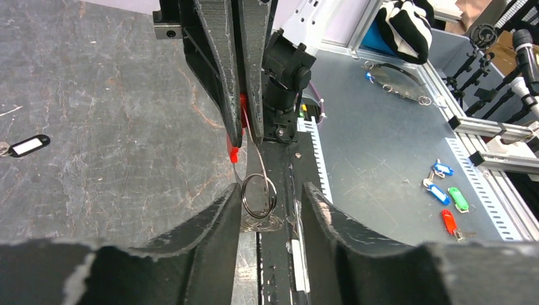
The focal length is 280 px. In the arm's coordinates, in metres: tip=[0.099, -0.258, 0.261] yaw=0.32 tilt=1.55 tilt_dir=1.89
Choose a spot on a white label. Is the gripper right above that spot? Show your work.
White label: pixel (34, 143)
Spot straight below the gripper: (229, 291)
Gap right in the image ≈ -0.298 m
Gap up in the image ≈ 0.179 m
Image right, in the arm's axes = (cos(yaw), sin(yaw)) = (cos(0.32), sin(0.32)) = (0.949, 0.315)
Image up, in the arm's axes = (-sin(yaw), cos(yaw)) = (-0.315, 0.949)
Move = gap right · image right + gap up · image up = -0.298 · (0.949, 0.315) + 0.179 · (-0.315, 0.949) = (-0.339, 0.076) m
Target = tip + move = (0.099, -0.258) + (-0.339, 0.076) = (-0.240, -0.182) m
Distance to move = √((-0.339)² + 0.076²) = 0.347 m
Lined up (within 0.02 m)? 0.347 ≥ 0.02, so no
